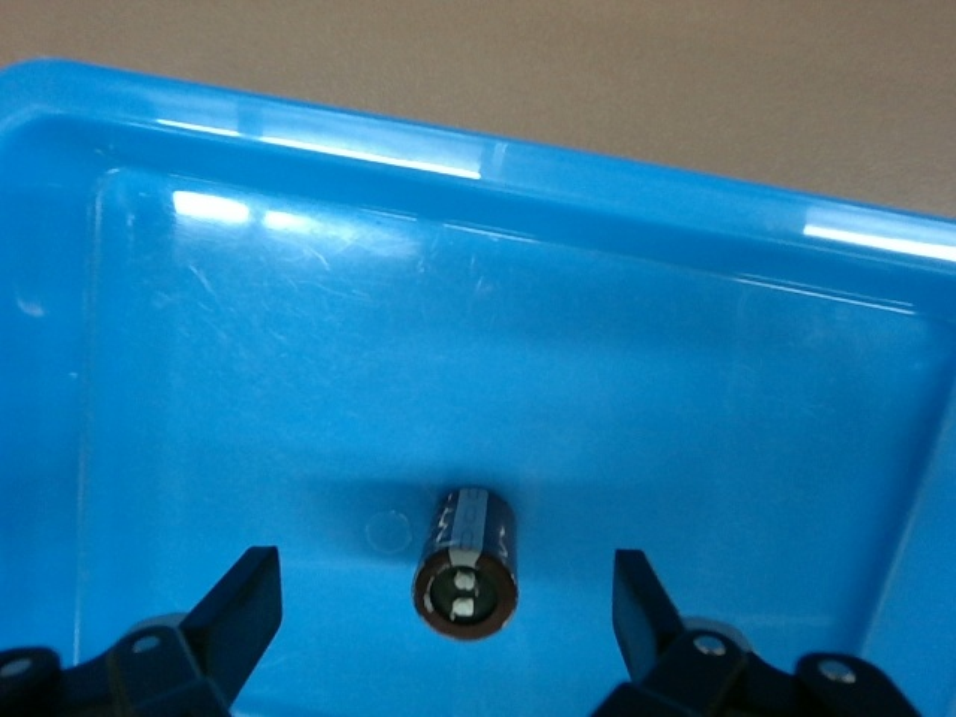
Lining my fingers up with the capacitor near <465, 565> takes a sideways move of 0.005 m right.
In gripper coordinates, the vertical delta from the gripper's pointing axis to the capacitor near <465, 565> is 0.007 m up.
